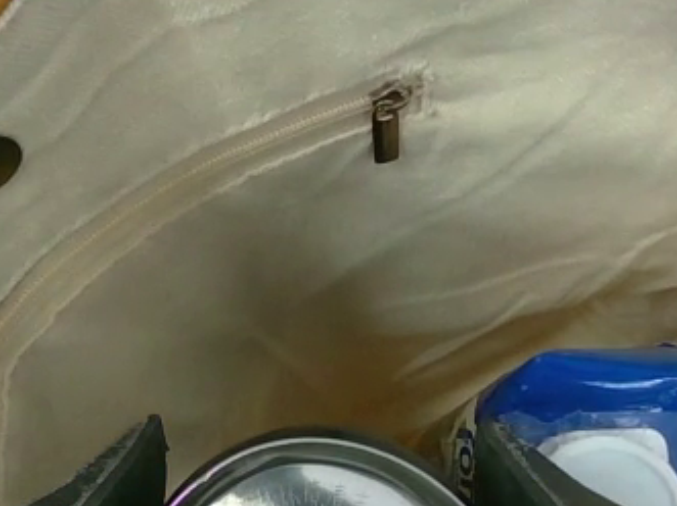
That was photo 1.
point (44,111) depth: 13.3 cm
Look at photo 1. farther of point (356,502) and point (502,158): point (502,158)
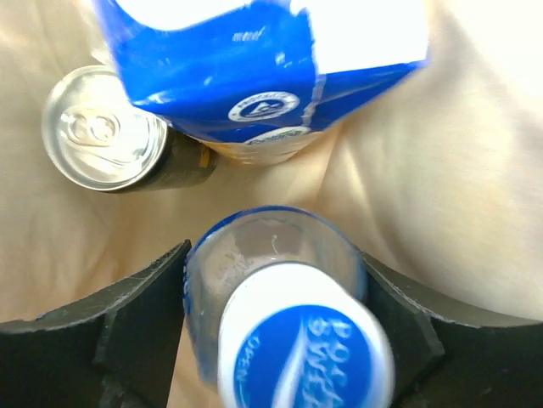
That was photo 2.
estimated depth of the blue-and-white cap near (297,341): 6.8 cm
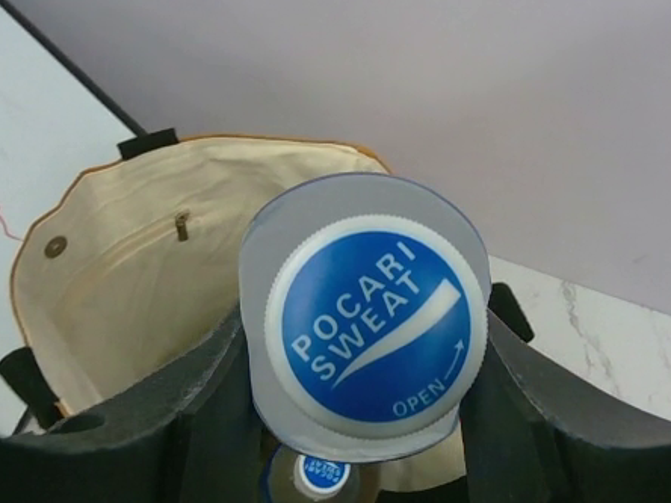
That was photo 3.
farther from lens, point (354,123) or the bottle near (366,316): point (354,123)
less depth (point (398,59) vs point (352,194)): point (352,194)
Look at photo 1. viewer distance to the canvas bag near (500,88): 17.2 cm
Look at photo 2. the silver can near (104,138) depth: 14.4 cm
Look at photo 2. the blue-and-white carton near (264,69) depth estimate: 6.3 cm
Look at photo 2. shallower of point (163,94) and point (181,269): point (163,94)
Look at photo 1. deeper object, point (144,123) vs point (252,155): point (252,155)
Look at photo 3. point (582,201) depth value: 56.4 cm
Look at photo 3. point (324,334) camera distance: 9.9 cm
